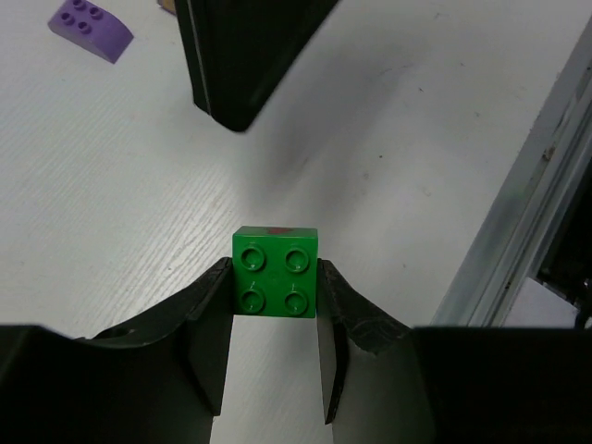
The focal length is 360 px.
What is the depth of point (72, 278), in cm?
27.3
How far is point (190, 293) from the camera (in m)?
0.10
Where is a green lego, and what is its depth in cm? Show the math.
Position in the image: (274, 259)
Endpoints: (234, 270), (315, 273)
Size in the image = √((315 − 234)² + (273 − 270)²) = 81 px
Physical size ≈ 3.0 cm
Distance = focal length × physical size / size in the image = 360 × 3.0 / 81 = 13.3 cm
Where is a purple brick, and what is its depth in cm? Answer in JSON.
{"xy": [80, 22], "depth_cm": 29.1}
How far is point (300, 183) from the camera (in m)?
0.30
